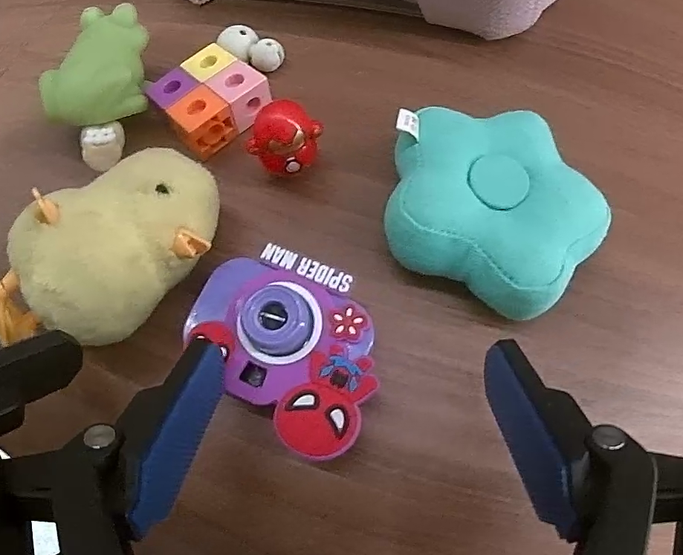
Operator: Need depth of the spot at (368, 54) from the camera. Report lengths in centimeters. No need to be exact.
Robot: 20 centimeters
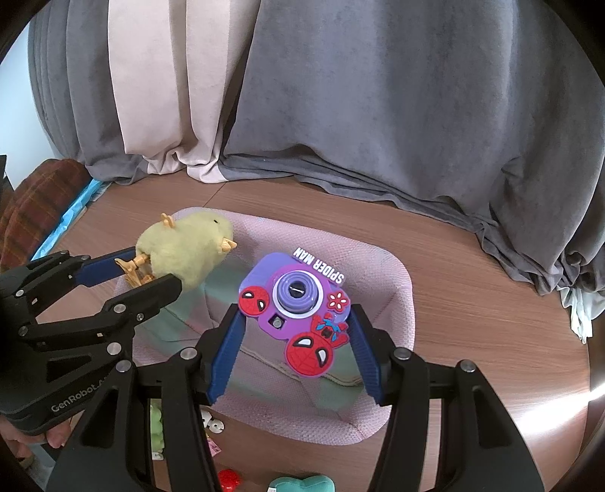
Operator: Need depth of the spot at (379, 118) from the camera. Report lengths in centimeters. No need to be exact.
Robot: 31 centimeters
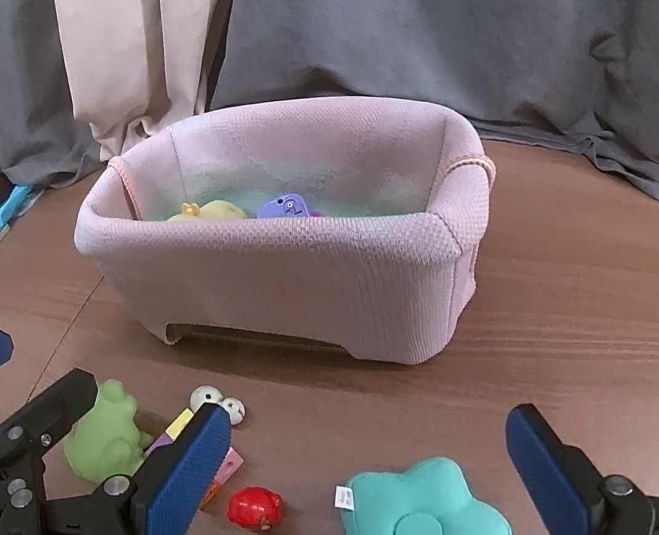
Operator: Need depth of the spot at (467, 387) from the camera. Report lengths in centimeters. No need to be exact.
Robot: 20 centimeters
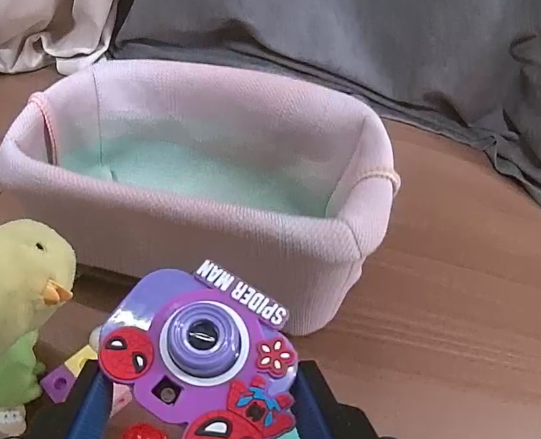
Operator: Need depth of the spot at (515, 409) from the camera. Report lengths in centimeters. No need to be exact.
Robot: 25 centimeters
